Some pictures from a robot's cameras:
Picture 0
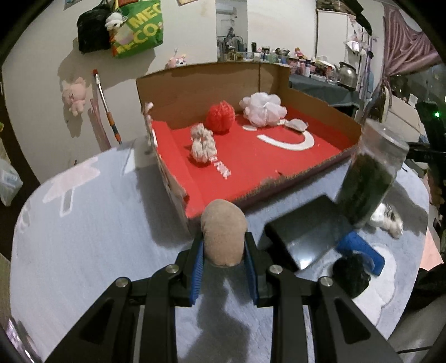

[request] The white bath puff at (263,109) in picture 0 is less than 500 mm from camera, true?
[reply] yep
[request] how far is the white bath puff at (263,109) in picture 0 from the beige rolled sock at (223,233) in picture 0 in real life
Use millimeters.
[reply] The direct distance between the beige rolled sock at (223,233) in picture 0 and the white bath puff at (263,109) in picture 0 works out to 307 mm.
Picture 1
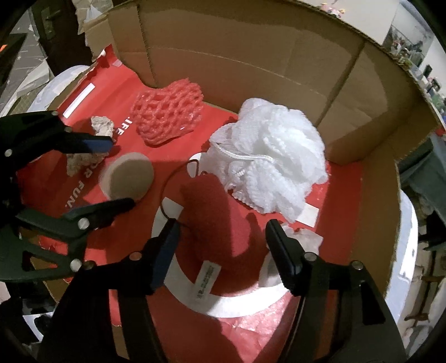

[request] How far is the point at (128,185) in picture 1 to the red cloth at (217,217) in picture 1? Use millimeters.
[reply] The distance from the point at (128,185) in picture 1 to the red cloth at (217,217) in picture 1 is 86 mm.
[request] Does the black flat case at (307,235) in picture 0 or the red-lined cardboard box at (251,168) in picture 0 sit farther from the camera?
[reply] Between the red-lined cardboard box at (251,168) in picture 0 and the black flat case at (307,235) in picture 0, the one that lies farther from the camera is the red-lined cardboard box.
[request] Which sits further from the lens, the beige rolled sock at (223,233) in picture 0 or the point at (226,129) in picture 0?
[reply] For the point at (226,129) in picture 0 versus the beige rolled sock at (223,233) in picture 0, the deeper object is the point at (226,129) in picture 0.
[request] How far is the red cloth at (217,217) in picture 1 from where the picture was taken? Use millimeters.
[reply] Along the camera's viewing axis, the red cloth at (217,217) in picture 1 is 111 mm out.
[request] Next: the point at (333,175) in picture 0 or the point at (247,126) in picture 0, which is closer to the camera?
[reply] Of the point at (333,175) in picture 0 and the point at (247,126) in picture 0, the camera is closer to the point at (333,175) in picture 0.
